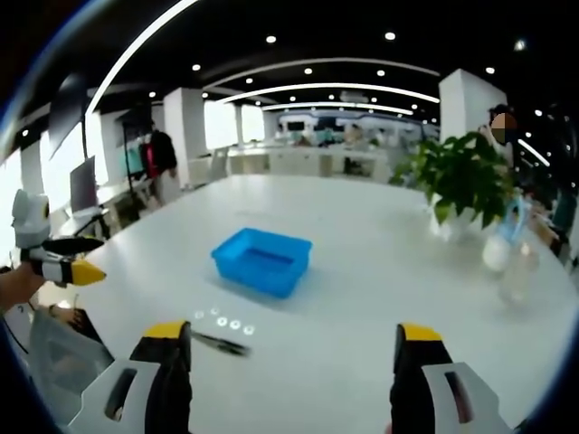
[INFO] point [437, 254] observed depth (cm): 39.7
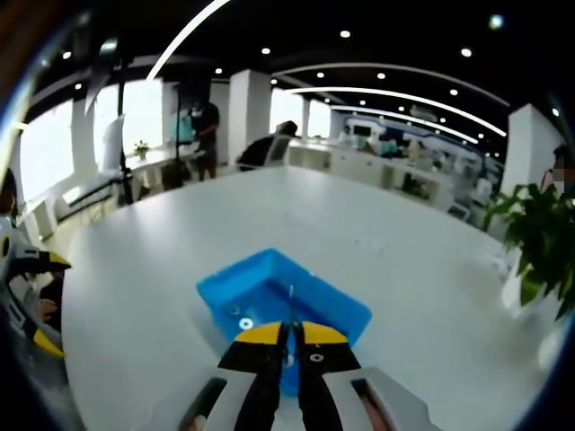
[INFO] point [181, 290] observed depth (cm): 24.6
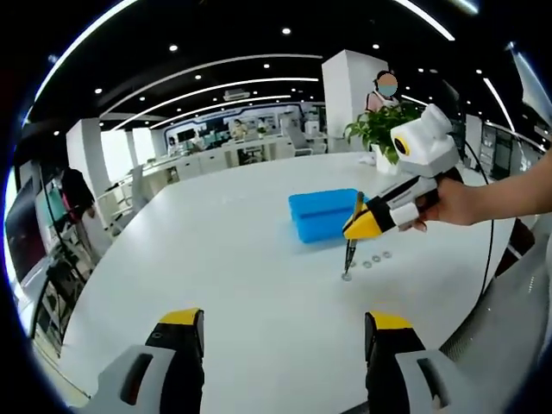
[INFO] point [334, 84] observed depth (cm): 243.0
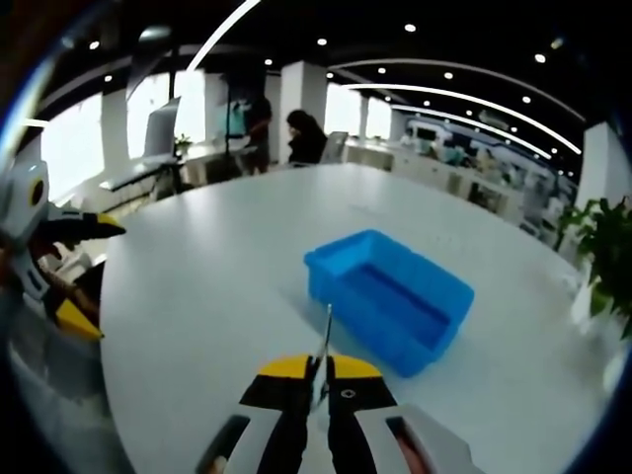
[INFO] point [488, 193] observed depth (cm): 305.7
